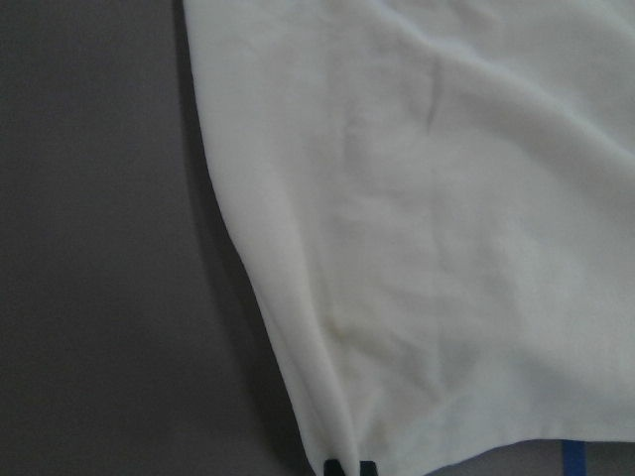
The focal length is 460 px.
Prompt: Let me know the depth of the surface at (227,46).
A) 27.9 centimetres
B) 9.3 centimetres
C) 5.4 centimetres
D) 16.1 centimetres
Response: D

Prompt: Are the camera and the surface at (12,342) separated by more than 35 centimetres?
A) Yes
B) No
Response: B

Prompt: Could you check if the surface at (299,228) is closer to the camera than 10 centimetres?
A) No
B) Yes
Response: A

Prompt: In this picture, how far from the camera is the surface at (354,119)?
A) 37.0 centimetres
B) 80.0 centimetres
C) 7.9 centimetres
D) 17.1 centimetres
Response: D

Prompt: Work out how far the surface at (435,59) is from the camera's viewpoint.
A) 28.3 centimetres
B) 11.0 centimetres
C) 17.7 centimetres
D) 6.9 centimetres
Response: C

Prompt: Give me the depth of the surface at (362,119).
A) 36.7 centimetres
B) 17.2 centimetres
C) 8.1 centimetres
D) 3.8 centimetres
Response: B

